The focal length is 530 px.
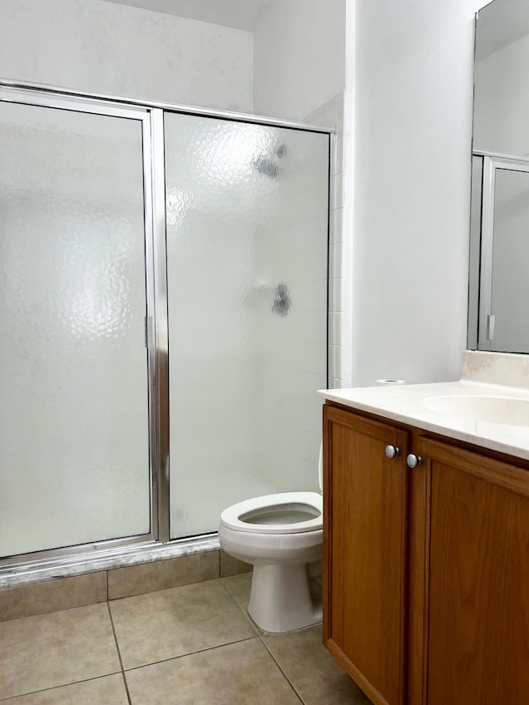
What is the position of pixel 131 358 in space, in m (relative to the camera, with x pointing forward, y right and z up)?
(2.12, -0.53, -0.02)

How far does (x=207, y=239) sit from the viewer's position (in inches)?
86.0

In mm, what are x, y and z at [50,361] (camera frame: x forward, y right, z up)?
(2027, -812, -33)

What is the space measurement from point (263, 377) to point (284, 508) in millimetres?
567

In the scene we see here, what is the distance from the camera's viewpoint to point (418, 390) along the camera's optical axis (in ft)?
4.91

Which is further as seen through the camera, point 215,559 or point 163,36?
point 163,36

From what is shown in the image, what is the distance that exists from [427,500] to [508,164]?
100 cm

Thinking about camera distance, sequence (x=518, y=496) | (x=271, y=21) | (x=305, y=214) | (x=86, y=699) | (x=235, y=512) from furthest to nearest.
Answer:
(x=271, y=21)
(x=305, y=214)
(x=235, y=512)
(x=86, y=699)
(x=518, y=496)

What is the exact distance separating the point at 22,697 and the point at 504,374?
5.36 feet

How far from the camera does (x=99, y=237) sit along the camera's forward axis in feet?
6.73

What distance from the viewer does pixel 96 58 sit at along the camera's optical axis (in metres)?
2.77

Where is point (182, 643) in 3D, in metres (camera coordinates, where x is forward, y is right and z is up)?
(1.76, -0.27, -0.96)

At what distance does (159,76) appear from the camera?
2.91m

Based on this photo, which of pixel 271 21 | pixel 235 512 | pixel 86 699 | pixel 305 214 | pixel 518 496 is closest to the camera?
pixel 518 496

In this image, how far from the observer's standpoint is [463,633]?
0.97 m

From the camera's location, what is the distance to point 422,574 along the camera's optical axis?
1.07m

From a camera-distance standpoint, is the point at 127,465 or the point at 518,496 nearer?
the point at 518,496

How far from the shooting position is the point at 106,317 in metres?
2.07

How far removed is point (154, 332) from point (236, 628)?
3.68 ft

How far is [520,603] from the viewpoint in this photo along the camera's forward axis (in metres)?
0.84

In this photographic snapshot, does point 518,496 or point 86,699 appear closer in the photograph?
point 518,496

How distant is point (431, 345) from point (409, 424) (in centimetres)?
74

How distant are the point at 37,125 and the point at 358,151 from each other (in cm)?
124
